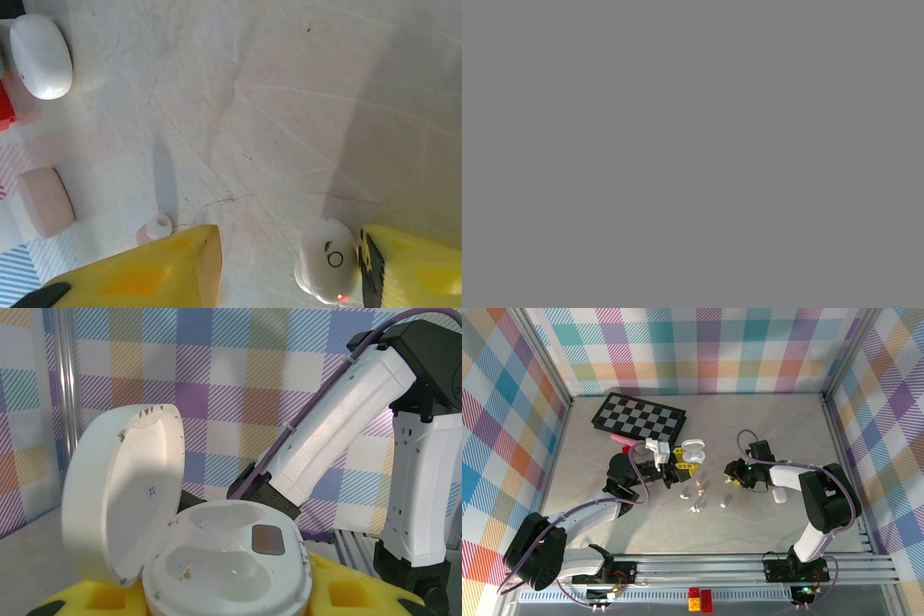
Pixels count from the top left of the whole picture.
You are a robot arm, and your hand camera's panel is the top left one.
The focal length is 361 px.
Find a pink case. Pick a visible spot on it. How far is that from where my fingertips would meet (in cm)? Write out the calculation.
Where the fingertips would meet: at (289, 243), depth ≈ 9.3 cm
Pink case: at (46, 201), depth ≈ 28.9 cm
Ahead = object depth - fingertip depth = 28.9 - 9.3 = 19.6 cm
Right of the fingertips ≈ -19.4 cm
Down from the fingertips ≈ 4.1 cm
Distance = √(ahead² + right² + down²) = √(19.6² + (-19.4)² + 4.1²) = 27.9 cm
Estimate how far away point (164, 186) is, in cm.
17.2
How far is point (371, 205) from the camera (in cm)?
9.2
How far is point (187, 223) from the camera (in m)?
0.166
